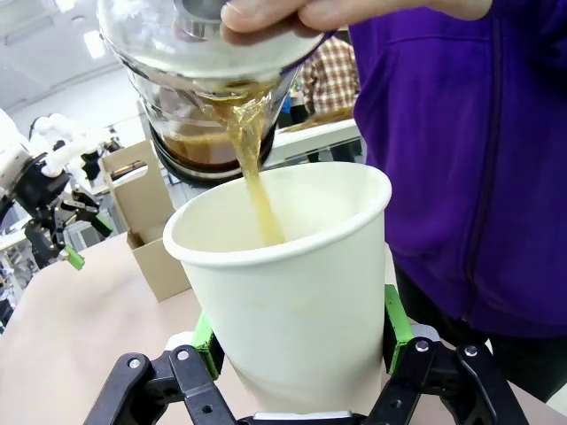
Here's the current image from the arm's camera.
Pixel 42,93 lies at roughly 448 cm from the camera.
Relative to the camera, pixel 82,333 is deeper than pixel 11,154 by 8 cm.
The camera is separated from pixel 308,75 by 234 cm.
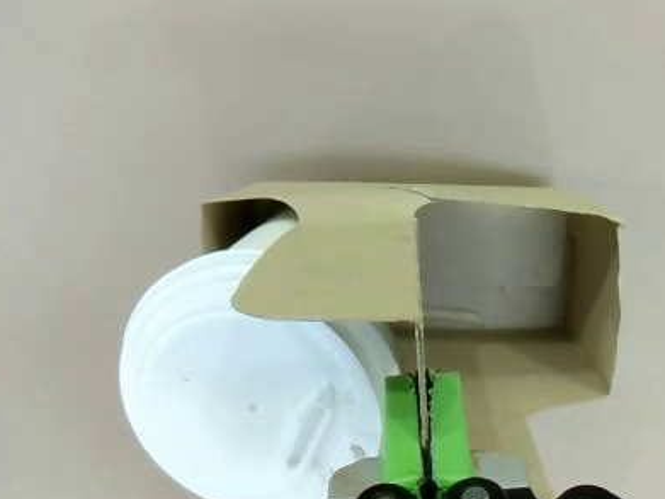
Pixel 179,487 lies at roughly 42 cm from the camera.
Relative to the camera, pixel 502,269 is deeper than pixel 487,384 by 6 cm.
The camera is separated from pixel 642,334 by 36 cm.
